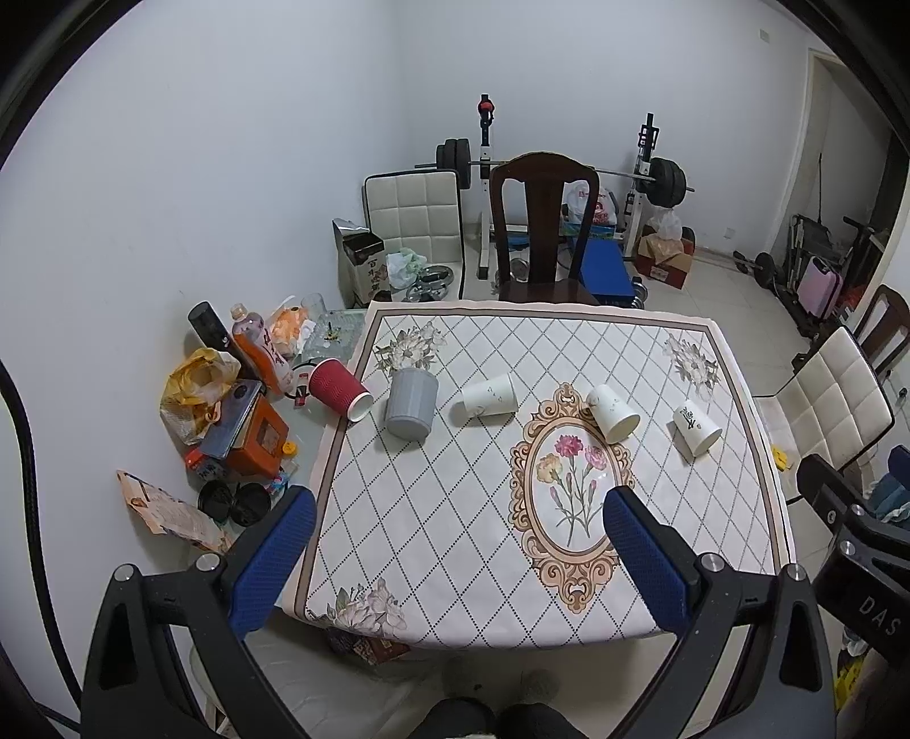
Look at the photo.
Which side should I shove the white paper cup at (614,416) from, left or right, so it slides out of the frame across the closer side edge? Left
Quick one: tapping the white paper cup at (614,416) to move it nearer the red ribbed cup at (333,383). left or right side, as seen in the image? Right
